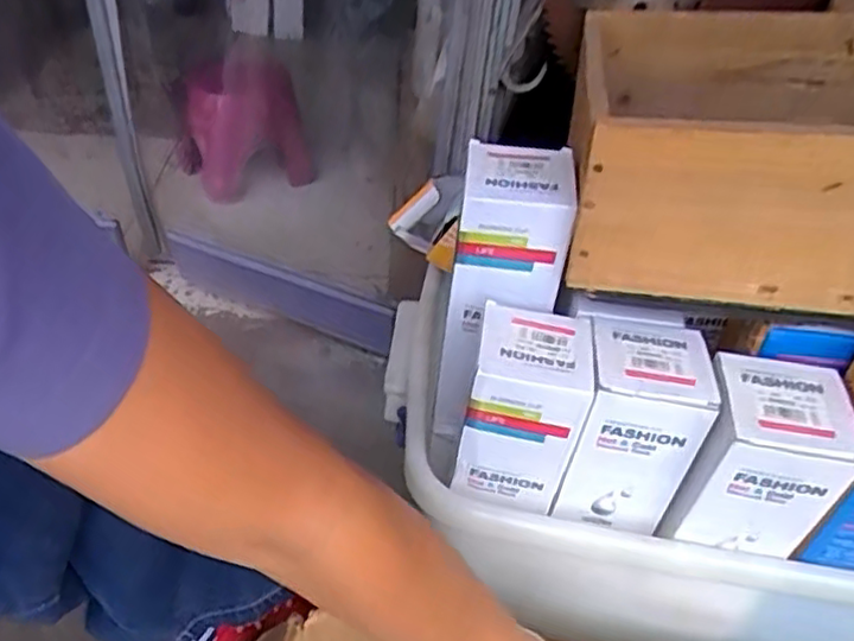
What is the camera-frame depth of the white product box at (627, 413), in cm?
56.2
